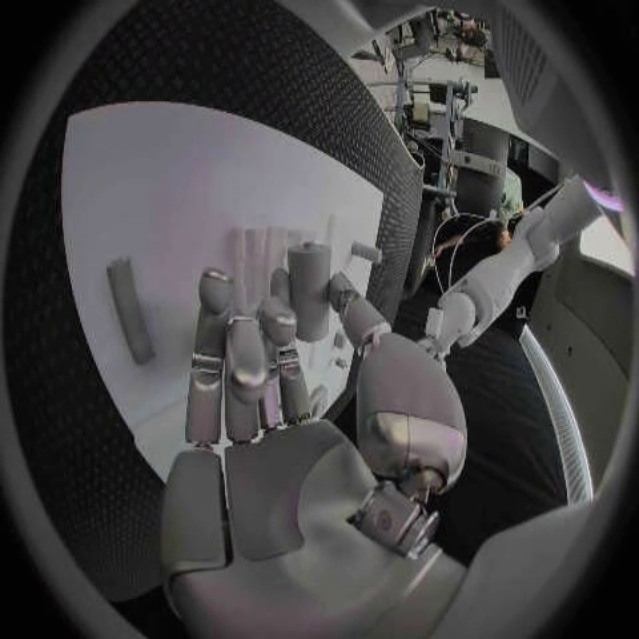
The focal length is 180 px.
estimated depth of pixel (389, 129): 236 millimetres
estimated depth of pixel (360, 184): 216 millimetres
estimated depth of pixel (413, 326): 1776 millimetres
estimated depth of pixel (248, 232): 121 millimetres
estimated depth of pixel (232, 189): 103 millimetres
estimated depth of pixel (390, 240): 386 millimetres
